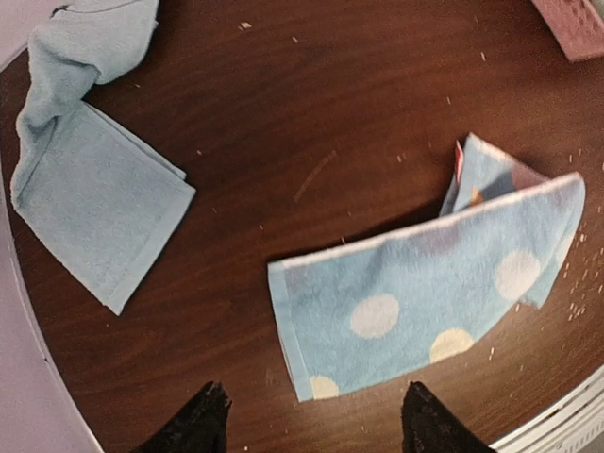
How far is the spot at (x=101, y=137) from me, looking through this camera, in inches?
10.5 in

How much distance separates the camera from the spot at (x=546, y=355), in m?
0.270 m

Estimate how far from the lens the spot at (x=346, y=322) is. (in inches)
10.5 in

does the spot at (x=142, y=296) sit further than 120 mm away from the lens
yes

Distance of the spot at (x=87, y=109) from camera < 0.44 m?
yes

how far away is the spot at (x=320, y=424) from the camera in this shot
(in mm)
273 mm

